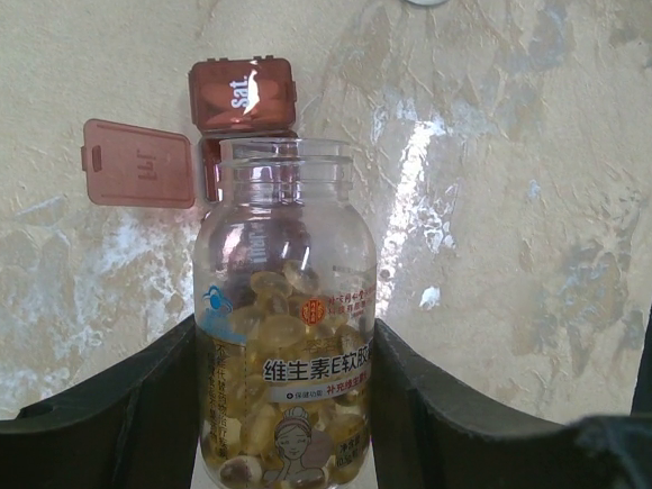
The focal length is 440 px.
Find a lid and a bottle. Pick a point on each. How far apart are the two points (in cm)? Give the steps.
Lid: at (136, 165), depth ≈ 14.8 cm
Bottle: at (286, 261), depth ≈ 10.3 cm
Gap in the image plane ≈ 6.2 cm
Depth gap = 14.8 - 10.3 = 4.5 cm
Straight-line distance = sqrt(gap in the image plane^2 + depth gap^2) = sqrt(6.2^2 + 4.5^2) = 7.7 cm
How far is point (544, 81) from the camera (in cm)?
20.6
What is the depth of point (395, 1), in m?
0.200
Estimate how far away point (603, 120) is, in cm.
20.9
